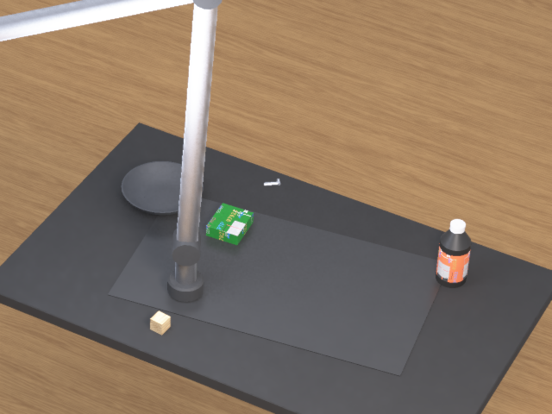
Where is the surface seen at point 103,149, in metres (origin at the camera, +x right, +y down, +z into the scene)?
(-0.501, -0.166, 5.871)

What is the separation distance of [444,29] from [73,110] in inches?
48.69

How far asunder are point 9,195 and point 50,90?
50.3cm

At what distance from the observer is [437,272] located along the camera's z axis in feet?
13.447

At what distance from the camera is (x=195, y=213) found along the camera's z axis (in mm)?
3904

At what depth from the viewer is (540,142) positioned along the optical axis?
19.645ft

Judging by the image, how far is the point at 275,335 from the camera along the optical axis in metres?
3.967

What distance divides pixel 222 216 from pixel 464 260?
0.515 metres

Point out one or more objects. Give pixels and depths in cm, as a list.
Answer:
- bowl (153, 187): 429.7 cm
- box (229, 223): 418.0 cm

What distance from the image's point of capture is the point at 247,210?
421.4 centimetres

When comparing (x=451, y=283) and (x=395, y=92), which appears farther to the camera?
(x=395, y=92)

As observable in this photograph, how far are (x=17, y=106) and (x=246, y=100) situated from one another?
0.681 meters

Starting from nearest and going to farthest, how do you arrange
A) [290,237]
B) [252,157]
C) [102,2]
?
[102,2], [290,237], [252,157]

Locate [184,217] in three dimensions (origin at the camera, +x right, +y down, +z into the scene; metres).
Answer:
(-0.177, 0.021, 3.910)

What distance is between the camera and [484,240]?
563.4 cm

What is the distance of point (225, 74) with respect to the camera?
6.181 metres

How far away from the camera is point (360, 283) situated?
13.442 ft
